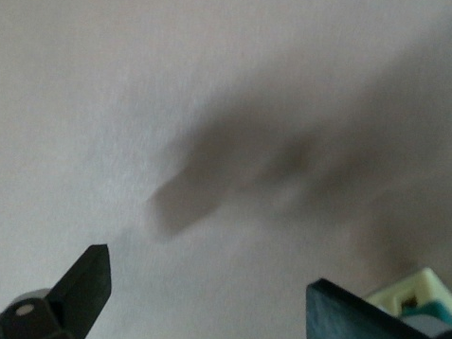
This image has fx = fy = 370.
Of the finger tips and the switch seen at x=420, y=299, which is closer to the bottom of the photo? The switch seen at x=420, y=299 is closer to the bottom edge than the finger tips.
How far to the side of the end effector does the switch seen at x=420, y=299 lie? For the switch seen at x=420, y=299: 0.073 m to the right.
